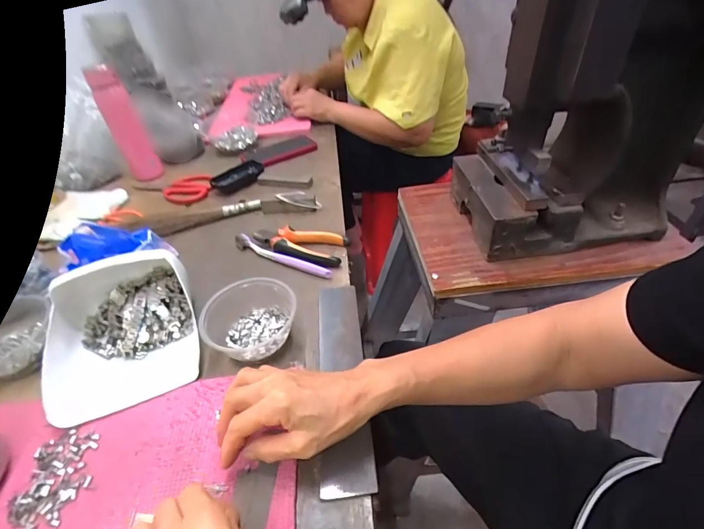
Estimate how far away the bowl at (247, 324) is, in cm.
43.6
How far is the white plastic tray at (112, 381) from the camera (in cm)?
42.3
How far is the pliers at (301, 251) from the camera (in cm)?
56.1
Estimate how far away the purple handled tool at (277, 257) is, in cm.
55.6
